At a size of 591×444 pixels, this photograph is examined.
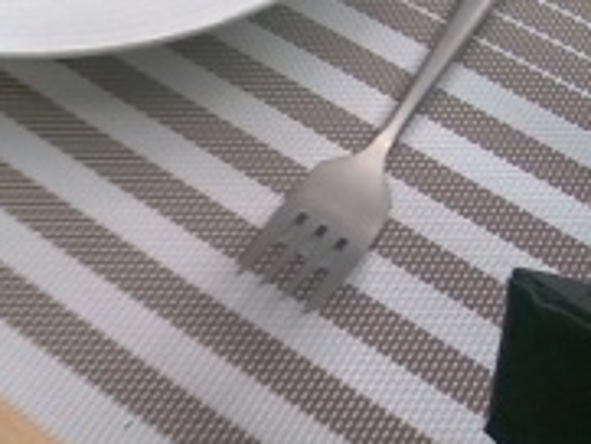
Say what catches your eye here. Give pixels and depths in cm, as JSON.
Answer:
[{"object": "fork", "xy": [380, 148], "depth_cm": 19.9}]

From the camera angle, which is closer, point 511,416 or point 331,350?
point 511,416

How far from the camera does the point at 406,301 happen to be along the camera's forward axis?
0.181 metres

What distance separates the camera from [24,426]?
14.8cm

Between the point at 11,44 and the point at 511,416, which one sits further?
the point at 11,44

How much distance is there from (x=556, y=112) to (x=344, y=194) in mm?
69

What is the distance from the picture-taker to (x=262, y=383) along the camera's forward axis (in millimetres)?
164

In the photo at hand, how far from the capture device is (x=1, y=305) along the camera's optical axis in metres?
0.159

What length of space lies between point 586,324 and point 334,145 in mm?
118

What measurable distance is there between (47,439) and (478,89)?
15.1cm

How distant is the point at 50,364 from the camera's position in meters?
0.155

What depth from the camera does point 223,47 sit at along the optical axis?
20.7cm

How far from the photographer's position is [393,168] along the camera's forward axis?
19.9 cm

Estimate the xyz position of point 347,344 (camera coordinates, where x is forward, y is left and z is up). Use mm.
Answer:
(173, -12, -29)

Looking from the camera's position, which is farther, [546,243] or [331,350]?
[546,243]

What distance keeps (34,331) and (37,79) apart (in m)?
0.074

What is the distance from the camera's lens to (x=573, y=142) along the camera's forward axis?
0.214 m

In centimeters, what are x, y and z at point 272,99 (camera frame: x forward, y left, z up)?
(20.2, 0.7, 3.4)
